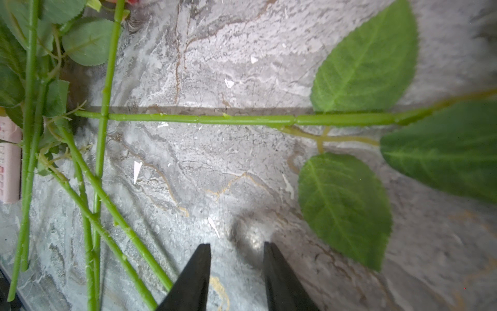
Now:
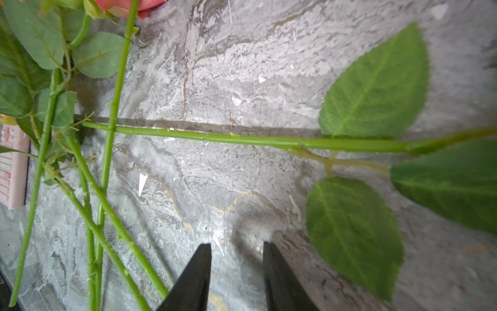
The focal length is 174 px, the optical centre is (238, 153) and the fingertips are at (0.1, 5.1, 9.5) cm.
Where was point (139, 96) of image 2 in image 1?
[131, 83]
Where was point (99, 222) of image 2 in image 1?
[96, 210]
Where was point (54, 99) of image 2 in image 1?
[45, 87]
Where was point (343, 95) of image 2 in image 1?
[334, 71]
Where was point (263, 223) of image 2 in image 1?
[257, 203]
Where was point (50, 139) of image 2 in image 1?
[42, 130]
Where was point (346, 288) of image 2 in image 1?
[337, 261]
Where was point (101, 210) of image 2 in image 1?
[96, 198]
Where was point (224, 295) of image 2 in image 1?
[220, 274]
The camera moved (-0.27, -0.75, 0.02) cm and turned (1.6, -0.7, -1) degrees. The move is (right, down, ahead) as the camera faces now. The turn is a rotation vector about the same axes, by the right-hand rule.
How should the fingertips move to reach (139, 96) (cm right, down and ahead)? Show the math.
Same point in image 1: (131, 83)
Lens distortion: small
With the camera's turn undone = (131, 83) rotated by (-1.6, 0.7, 1) degrees = (136, 87)
Shift in y = 87 − 96 = -9 px, too small to triangulate
Depth by eye ≈ 15.9 cm
Right of the camera ≈ -9.1 cm
Down from the camera ≈ -4.8 cm
From the fingertips = (right, down, depth) − fingertips = (-9.1, -4.8, 15.9) − (0.1, 5.1, 9.5) = (-9.2, -9.9, 6.4) cm
Between the fingers? no
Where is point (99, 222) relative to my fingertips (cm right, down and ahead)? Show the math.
Same point in image 1: (96, 210)
Lens distortion: small, but non-square pixels can throw off triangulation
Depth by eye ≈ 15.5 cm
Right of the camera ≈ -12.4 cm
Down from the camera ≈ 5.7 cm
From the fingertips = (right, down, depth) − fingertips = (-12.4, 5.7, 15.5) − (0.1, 5.1, 9.5) = (-12.5, 0.6, 6.0) cm
Between the fingers? no
